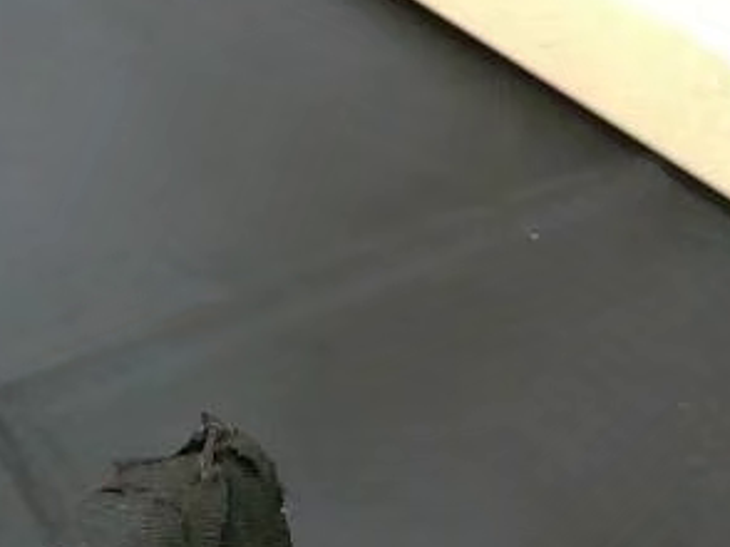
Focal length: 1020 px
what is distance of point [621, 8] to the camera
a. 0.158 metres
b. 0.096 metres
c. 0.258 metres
c.

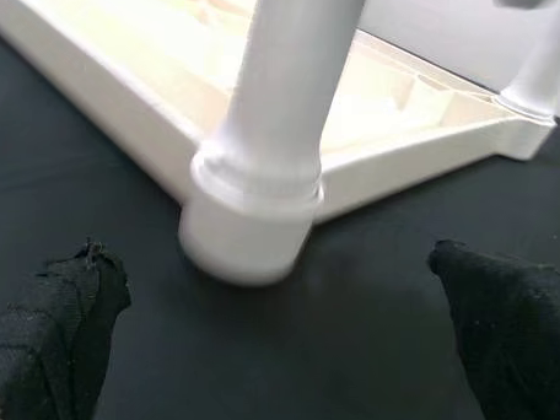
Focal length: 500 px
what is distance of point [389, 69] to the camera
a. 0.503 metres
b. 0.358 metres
b.

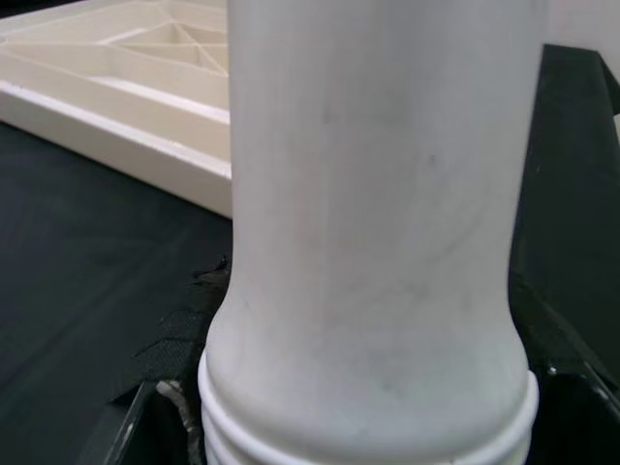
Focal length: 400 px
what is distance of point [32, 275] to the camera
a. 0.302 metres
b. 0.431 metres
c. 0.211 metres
c.

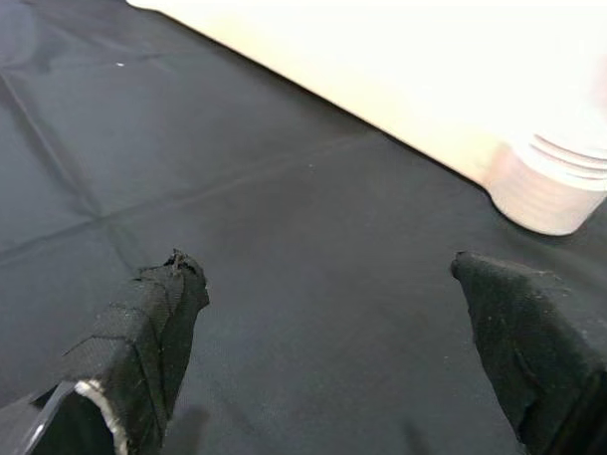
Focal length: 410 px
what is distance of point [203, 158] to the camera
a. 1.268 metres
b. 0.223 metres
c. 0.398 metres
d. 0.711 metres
b.

